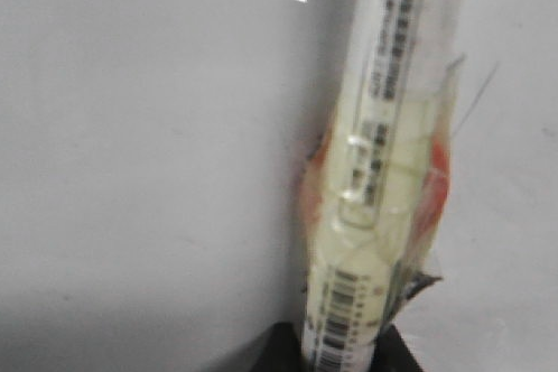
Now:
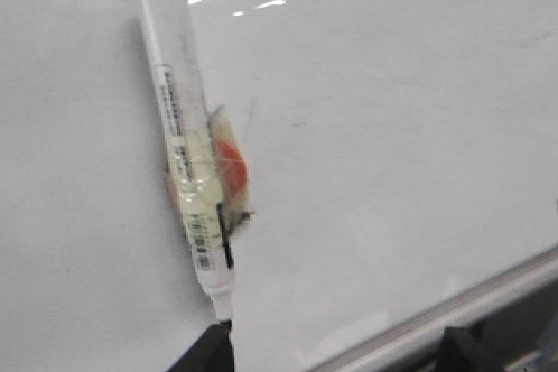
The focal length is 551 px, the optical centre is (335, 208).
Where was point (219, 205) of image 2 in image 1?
[398, 263]
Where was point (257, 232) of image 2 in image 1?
[414, 306]
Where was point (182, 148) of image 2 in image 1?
[381, 130]
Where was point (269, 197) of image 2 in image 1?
[458, 252]
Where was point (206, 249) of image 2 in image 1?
[346, 344]
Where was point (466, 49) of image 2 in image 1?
out of view
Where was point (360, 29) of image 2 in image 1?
out of view
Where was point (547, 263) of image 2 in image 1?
out of view
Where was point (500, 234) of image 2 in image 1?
out of view
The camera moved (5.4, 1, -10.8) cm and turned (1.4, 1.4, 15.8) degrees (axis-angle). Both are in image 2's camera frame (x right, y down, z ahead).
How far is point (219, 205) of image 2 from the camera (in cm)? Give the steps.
Same point in image 1: (398, 263)
Lens distortion: small
Corrected for the turn = (398, 263) rotated by (-1.4, -1.4, -15.8) degrees = (399, 259)
Disparity in x = 399 - 219 = 180 px
Pixels from centre = 399 - 335 = 64 px
Depth = (focal length * move right - pixels from centre * move ahead) / disparity = (551 * 5.4 - 64 * (-10.8)) / 180 = (2975.4 - (-691.2)) / 180 = 3666.6 / 180 = 20.4 cm
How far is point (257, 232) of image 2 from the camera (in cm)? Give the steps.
Same point in image 1: (414, 306)
Lens distortion: small
Corrected for the turn = (414, 306) rotated by (-1.4, -1.4, -15.8) degrees = (426, 296)
Disparity in x = 426 - 257 = 169 px
Pixels from centre = 426 - 335 = 91 px
Depth = (focal length * move right - pixels from centre * move ahead) / disparity = (551 * 5.4 - 91 * (-10.8)) / 169 = (2975.4 - (-982.8)) / 169 = 3958.2 / 169 = 23.4 cm
